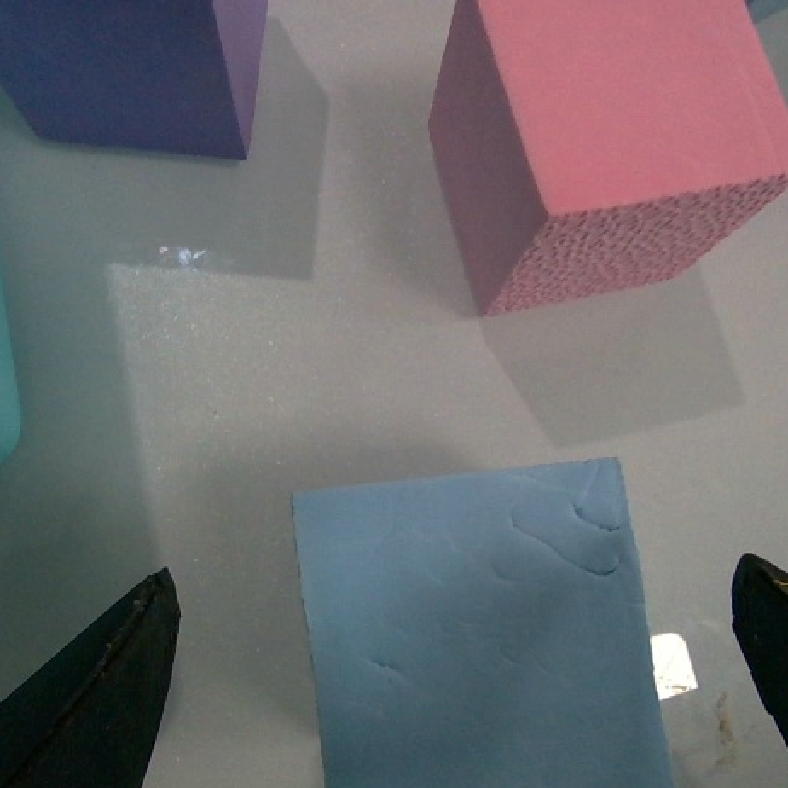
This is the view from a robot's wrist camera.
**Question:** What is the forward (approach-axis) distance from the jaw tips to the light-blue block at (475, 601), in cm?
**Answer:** approximately 0.7 centimetres

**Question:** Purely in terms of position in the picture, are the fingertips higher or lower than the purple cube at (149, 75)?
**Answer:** lower

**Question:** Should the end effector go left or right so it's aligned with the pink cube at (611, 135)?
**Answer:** right

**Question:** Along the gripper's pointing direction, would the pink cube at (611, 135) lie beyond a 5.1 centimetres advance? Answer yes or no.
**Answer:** yes

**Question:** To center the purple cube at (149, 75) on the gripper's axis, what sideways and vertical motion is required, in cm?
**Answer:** 6.2 centimetres left; 6.0 centimetres up

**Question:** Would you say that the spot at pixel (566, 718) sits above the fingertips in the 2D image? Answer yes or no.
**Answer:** no

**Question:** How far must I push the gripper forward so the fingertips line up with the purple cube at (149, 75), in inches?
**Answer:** approximately 4.0 inches

